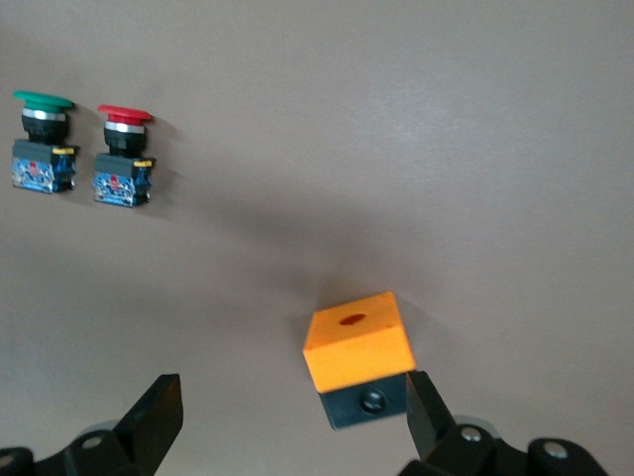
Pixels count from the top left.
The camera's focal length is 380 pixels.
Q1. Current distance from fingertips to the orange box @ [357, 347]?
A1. 10.6 centimetres.

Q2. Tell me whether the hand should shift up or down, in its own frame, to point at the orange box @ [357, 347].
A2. Down.

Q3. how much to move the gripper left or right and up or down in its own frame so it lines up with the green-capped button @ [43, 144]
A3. Left 21.1 centimetres and up 11.9 centimetres.

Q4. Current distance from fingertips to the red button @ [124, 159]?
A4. 23.4 centimetres.

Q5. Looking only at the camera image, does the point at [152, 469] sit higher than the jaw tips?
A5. No.

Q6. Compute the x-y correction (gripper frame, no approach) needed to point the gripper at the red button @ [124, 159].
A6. Left 14.2 centimetres and up 10.7 centimetres.

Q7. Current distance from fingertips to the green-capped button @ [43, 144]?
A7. 29.0 centimetres.

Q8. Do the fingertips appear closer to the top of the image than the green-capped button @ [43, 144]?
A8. No.

